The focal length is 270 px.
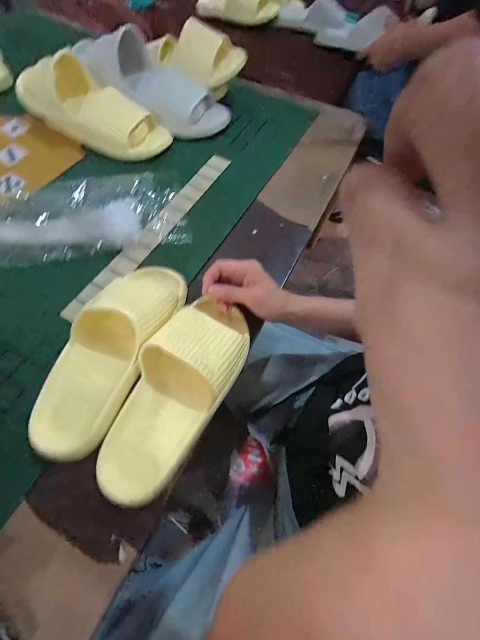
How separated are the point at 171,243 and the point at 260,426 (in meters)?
0.337

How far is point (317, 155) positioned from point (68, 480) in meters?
0.684

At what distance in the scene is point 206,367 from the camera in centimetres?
28.3

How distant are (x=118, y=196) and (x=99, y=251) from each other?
9.8 cm

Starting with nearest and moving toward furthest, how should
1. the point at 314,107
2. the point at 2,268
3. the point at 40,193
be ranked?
the point at 2,268
the point at 40,193
the point at 314,107

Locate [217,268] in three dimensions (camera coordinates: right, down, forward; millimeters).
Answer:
(-26, -61, 325)

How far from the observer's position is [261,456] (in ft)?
1.628

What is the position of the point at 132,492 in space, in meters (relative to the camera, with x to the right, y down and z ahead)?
(-0.103, 0.166, 0.262)

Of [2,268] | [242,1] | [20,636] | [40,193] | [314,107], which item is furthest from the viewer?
[242,1]

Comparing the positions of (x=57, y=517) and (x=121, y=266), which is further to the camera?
(x=121, y=266)

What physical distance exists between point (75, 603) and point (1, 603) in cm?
6.2

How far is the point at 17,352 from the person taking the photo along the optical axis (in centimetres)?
34.1

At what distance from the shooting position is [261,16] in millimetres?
715

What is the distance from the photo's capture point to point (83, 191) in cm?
44.6

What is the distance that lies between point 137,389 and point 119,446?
58mm

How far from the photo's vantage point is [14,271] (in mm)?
377

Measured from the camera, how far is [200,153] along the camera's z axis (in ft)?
1.801

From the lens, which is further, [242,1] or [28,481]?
[242,1]

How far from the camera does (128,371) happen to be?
0.306 m

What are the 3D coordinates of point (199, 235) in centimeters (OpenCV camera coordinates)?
(-6.5, -13.6, 43.8)

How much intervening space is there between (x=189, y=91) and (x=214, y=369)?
570 mm

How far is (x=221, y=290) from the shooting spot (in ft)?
1.076

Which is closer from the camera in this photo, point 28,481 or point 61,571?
point 61,571
